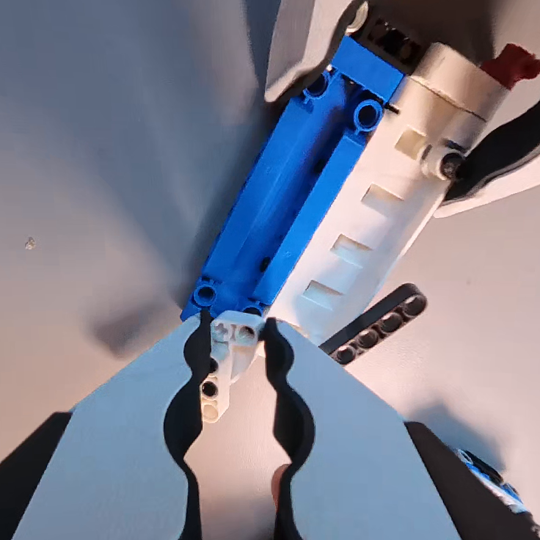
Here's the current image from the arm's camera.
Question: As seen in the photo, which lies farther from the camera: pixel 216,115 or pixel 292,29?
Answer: pixel 216,115

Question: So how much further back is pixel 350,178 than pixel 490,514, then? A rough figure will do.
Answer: 7 centimetres

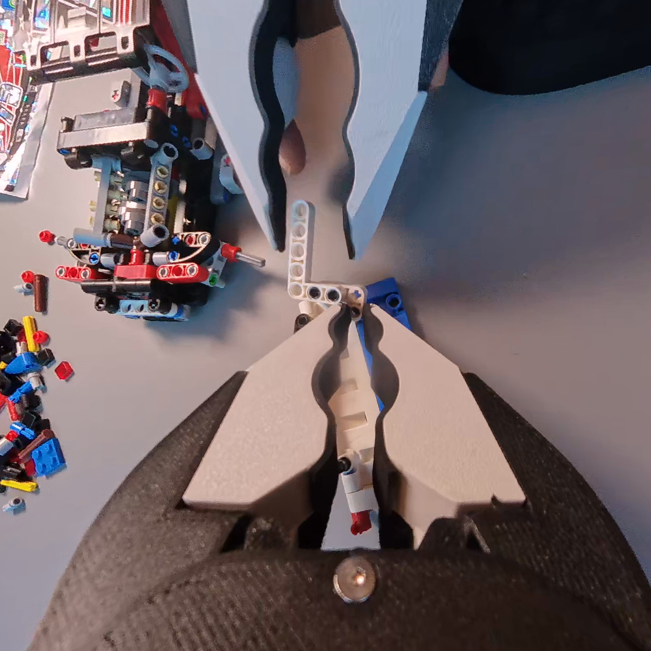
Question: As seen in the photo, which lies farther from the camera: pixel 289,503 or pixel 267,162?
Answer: pixel 267,162

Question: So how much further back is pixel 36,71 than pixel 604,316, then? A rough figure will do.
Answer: 3 centimetres

